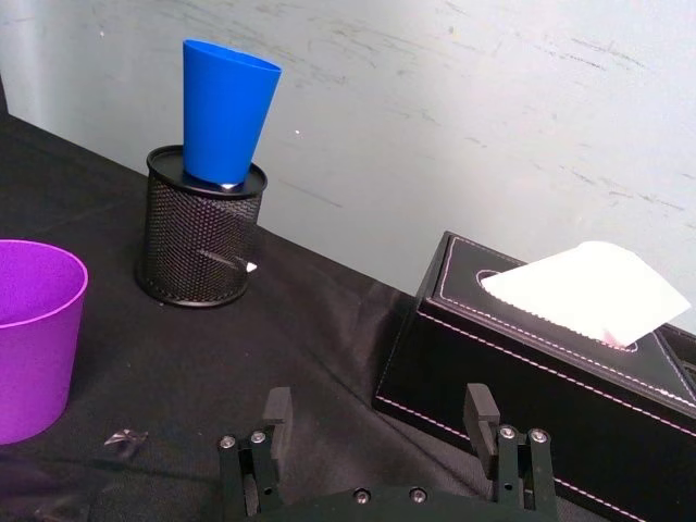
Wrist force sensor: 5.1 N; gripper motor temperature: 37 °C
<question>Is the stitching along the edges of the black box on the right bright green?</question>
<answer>No, it's pale pinkish-white.</answer>
<question>Could you check which is nearer to the camera, the spot at <318, 125> or the black tissue box @ <522, 360>? Reply in plain English.</question>
<answer>Measured from the camera, the closer of the spot at <318, 125> and the black tissue box @ <522, 360> is the black tissue box @ <522, 360>.</answer>
<question>How far does the spot at <274, 236> lie from the point of view of this shot? Use centimetres. Reply in plain English.</question>
<answer>By my estimate, the spot at <274, 236> is 45.5 centimetres from the camera.</answer>
<question>Say the depth of the spot at <50, 244>. Use centimetres. Reply in plain English.</question>
<answer>By my estimate, the spot at <50, 244> is 33.6 centimetres from the camera.</answer>
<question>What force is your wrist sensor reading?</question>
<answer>5.1 N</answer>
<question>Depth-wise, how much farther is the spot at <398, 70> than the blue cup @ <225, 109>? Use centimetres. Reply in plain English.</question>
<answer>Relative to the camera, the spot at <398, 70> is deeper than the blue cup @ <225, 109> by 33.9 centimetres.</answer>
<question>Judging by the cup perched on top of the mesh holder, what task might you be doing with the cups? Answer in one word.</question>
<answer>Stacking</answer>
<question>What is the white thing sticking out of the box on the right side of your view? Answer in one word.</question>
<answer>Tissue</answer>
